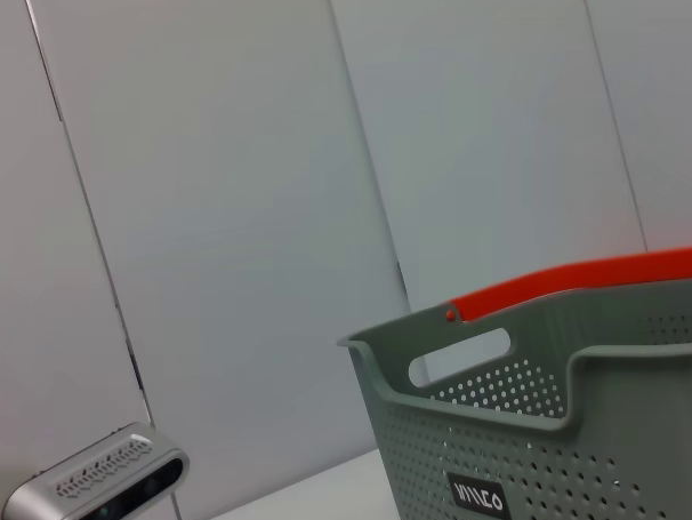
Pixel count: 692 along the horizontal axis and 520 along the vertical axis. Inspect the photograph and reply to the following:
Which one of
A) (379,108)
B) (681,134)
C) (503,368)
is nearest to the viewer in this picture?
(681,134)

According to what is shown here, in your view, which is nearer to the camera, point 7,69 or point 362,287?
point 7,69

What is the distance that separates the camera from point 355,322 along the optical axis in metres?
0.940

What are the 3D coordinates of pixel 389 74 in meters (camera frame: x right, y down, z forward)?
(0.056, -0.234, 0.877)

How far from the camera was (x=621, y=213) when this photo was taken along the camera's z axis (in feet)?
2.028

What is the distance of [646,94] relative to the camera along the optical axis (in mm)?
568

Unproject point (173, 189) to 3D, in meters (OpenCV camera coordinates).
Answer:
(-0.215, -0.088, 0.865)

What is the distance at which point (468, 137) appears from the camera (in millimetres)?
776

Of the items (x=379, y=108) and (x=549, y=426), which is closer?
(x=549, y=426)

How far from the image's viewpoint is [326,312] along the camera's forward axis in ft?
3.035

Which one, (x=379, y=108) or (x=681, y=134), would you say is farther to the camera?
(x=379, y=108)

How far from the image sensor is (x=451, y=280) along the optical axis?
0.865 metres

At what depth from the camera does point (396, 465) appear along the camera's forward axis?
20.02 inches

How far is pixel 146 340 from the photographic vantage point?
0.840 m

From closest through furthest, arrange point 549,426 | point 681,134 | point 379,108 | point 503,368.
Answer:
point 549,426 → point 681,134 → point 503,368 → point 379,108

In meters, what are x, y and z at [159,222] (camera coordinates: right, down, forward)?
(-0.230, -0.046, 0.856)

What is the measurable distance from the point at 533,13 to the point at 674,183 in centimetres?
21.3

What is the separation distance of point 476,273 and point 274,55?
1.294ft

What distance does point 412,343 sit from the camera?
601 millimetres

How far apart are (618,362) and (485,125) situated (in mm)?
502

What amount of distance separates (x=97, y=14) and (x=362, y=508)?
2.131 feet

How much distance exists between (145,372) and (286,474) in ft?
0.721

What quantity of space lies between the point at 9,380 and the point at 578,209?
0.637 m
